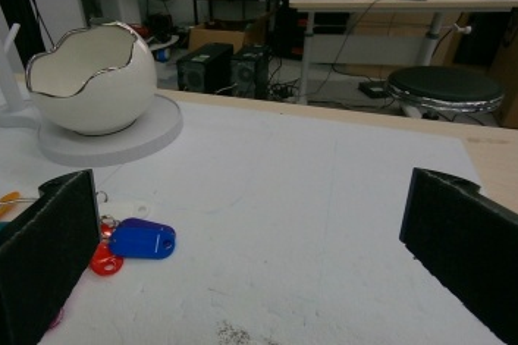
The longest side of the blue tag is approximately 0.044 m.
